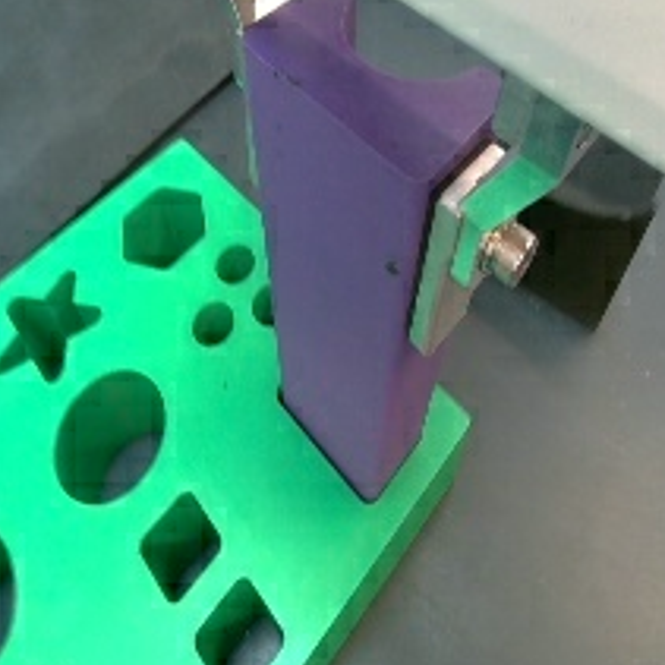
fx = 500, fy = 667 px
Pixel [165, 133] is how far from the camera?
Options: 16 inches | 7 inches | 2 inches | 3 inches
16 inches
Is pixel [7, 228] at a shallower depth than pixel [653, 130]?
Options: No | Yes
No
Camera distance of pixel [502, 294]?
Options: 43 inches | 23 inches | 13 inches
13 inches
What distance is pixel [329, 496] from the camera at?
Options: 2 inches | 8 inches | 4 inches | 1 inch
8 inches
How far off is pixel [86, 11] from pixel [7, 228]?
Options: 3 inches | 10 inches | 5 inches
5 inches
